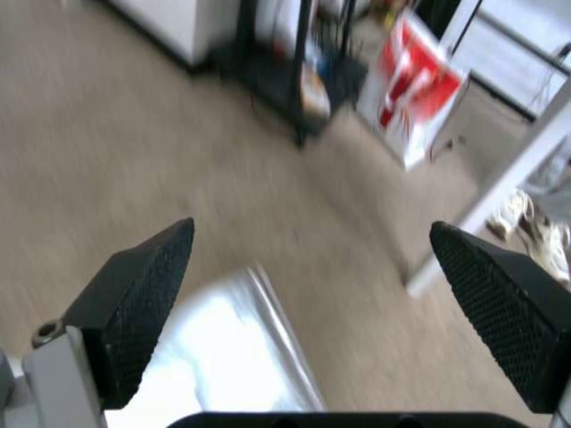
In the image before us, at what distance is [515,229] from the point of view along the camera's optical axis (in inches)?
44.01

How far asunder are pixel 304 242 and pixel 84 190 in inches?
18.50

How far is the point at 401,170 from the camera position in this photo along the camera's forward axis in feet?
3.468

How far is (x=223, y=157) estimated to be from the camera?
2.497 feet

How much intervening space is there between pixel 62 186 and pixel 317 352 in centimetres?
54.3

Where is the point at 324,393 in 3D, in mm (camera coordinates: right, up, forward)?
(70, -234, 508)

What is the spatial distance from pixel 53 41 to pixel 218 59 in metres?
0.437

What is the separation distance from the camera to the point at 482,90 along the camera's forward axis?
216.2cm

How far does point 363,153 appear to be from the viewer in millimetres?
1019

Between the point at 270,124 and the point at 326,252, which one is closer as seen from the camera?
the point at 326,252

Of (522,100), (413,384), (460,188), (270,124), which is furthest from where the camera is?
(522,100)

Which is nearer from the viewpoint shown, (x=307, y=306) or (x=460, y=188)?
(x=307, y=306)

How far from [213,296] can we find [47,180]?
0.364 meters

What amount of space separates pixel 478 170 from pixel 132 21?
4.802ft

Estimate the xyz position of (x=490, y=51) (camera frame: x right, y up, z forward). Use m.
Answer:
(1.568, 0.944, 2.175)

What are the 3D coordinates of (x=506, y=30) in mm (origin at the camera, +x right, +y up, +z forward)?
(1481, 931, 1905)

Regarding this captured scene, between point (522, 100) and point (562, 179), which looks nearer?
point (562, 179)

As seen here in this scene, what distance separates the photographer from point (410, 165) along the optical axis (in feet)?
3.615

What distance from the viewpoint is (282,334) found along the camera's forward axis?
538 millimetres

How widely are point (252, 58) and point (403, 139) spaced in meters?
0.579

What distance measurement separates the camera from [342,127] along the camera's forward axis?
1.063m

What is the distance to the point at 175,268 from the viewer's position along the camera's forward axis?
0.100 m

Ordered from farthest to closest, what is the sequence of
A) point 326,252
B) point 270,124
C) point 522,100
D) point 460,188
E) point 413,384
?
1. point 522,100
2. point 460,188
3. point 270,124
4. point 326,252
5. point 413,384
